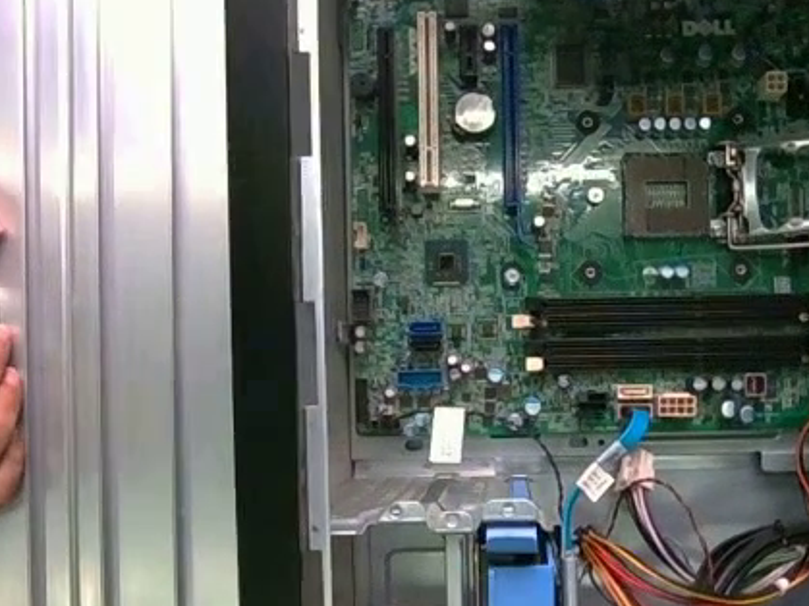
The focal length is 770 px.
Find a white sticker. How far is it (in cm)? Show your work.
Location: (448, 417)
Edges: (445, 461), (450, 407)
Apparent size = √((450 - 445)² + (461 - 407)²) = 54 px
Real size ≈ 2.4 cm
Depth = focal length · real size / apparent size = 770 · 2.4 / 54 = 34.2 cm
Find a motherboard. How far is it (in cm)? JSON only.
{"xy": [553, 282], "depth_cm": 38.2}
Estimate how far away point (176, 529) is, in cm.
40.7
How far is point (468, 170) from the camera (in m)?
0.382
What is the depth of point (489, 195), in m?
0.382
